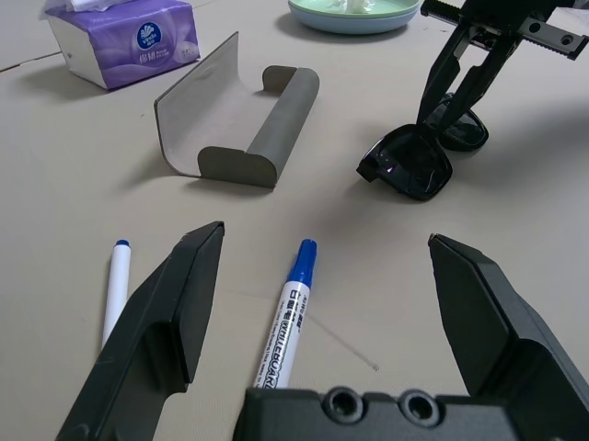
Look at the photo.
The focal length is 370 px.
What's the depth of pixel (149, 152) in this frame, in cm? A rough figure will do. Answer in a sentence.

The z-distance from the camera to pixel (149, 152) is 30 centimetres.

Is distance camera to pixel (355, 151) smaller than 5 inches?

No.

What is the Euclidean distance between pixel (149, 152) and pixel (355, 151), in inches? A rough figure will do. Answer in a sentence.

The actual distance between pixel (149, 152) and pixel (355, 151) is close to 7 inches.

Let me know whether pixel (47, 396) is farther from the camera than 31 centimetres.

No.

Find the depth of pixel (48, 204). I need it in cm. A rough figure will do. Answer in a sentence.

From the viewpoint of this photo, pixel (48, 204) is 25 centimetres away.

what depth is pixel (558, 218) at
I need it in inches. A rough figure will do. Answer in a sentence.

In camera coordinates, pixel (558, 218) has a depth of 10 inches.

